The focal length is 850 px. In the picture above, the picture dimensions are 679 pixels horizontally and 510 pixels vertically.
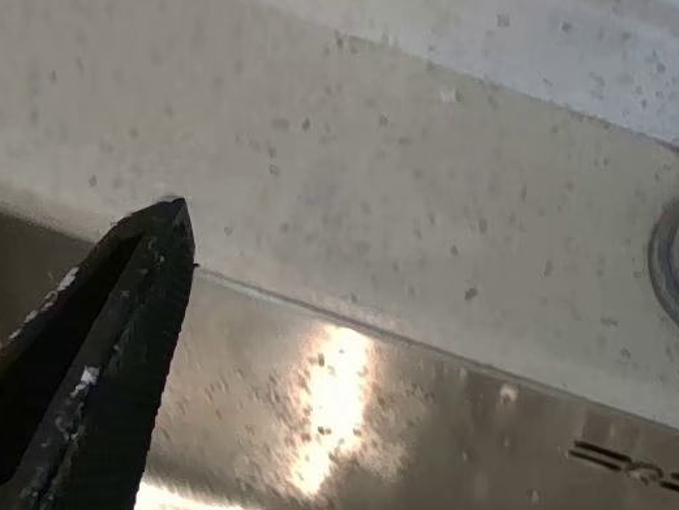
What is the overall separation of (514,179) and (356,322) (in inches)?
2.99

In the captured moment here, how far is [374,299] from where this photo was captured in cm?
27.5

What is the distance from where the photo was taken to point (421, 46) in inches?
11.98

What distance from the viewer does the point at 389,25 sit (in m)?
0.303

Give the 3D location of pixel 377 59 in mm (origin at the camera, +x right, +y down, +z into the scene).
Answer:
(14, -71, 312)

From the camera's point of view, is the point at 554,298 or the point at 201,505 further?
the point at 201,505

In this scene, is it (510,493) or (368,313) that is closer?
(368,313)

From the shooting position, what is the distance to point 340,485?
1.257 ft

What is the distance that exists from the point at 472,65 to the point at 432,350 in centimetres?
10.4

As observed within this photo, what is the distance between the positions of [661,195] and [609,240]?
0.028 meters

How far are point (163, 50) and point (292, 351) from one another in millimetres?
114

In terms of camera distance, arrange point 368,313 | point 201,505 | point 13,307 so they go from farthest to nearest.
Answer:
1. point 201,505
2. point 13,307
3. point 368,313

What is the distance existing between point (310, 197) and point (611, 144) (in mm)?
110

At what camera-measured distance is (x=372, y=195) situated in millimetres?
290

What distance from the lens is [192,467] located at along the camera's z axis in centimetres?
41.6

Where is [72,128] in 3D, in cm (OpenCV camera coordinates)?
(-8.6, -4.1, 29.1)

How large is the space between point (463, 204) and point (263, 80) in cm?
8.3

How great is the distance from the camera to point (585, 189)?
0.294 metres

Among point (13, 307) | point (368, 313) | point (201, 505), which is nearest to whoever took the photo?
point (368, 313)

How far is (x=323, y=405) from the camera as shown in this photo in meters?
0.326

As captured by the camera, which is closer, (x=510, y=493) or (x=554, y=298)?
(x=554, y=298)

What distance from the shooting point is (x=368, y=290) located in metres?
0.276

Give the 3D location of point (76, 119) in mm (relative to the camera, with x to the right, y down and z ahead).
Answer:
(-85, -44, 292)
